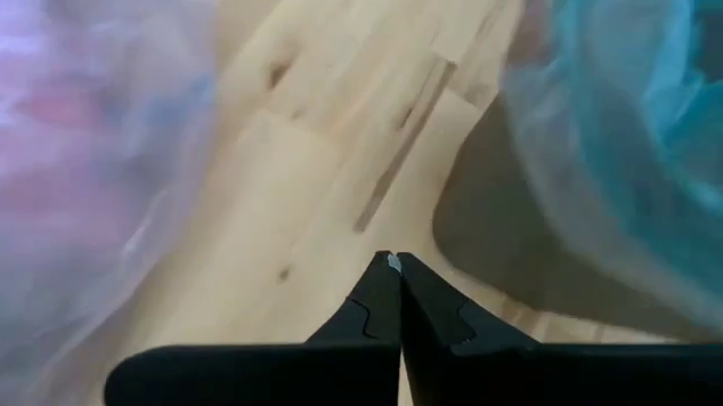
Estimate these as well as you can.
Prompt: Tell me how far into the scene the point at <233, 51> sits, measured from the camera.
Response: ~32.8 centimeters.

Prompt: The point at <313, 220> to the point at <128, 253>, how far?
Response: ~13.6 centimeters.

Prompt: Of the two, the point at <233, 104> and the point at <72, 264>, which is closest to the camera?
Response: The point at <72, 264>.

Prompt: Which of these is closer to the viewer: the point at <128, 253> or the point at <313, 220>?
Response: The point at <128, 253>.

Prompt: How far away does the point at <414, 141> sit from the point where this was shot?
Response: ~33.8 centimeters.

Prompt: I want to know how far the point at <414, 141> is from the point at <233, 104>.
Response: ~16.2 centimeters.

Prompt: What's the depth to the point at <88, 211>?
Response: ~19.2 centimeters.

